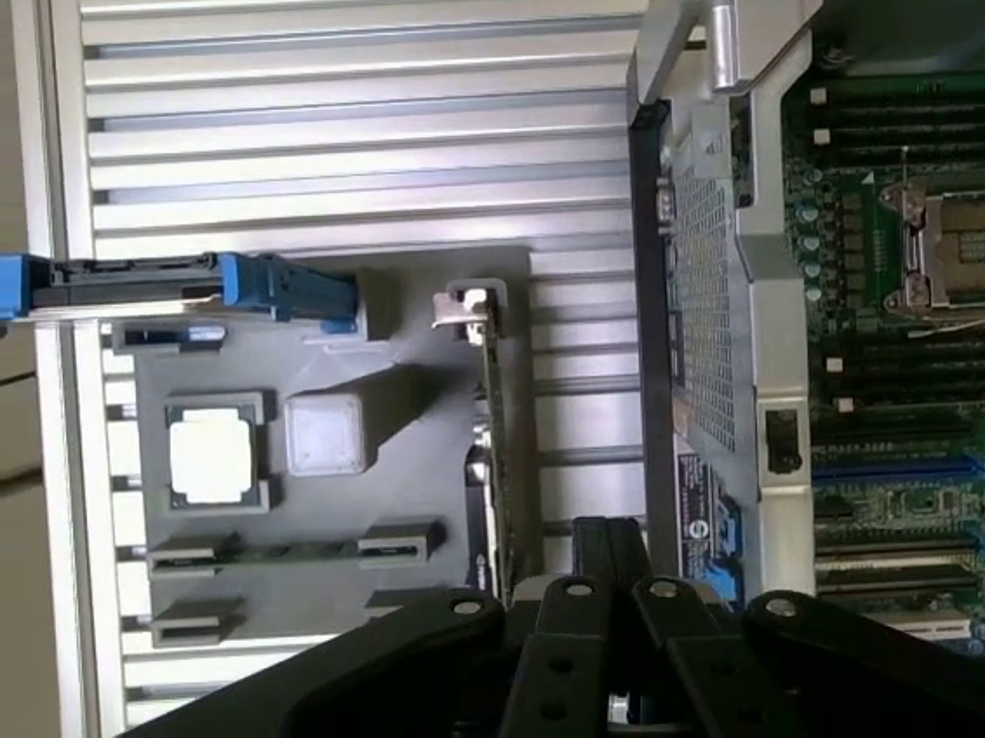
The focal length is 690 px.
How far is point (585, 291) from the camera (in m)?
0.378
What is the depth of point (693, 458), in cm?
36.1
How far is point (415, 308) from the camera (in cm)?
37.1
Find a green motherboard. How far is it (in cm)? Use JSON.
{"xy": [949, 199], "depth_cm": 35.4}
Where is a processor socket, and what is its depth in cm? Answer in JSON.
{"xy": [980, 249], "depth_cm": 35.4}
